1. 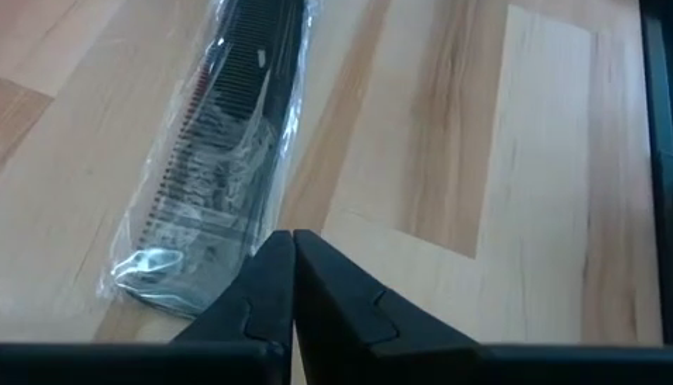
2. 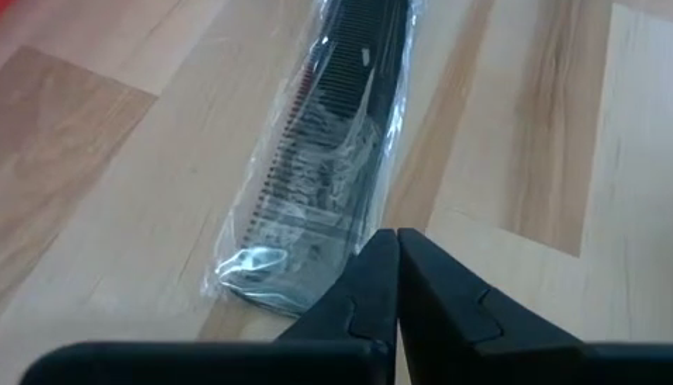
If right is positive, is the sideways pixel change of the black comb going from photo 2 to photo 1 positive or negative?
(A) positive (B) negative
B
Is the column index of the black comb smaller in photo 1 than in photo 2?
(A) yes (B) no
A
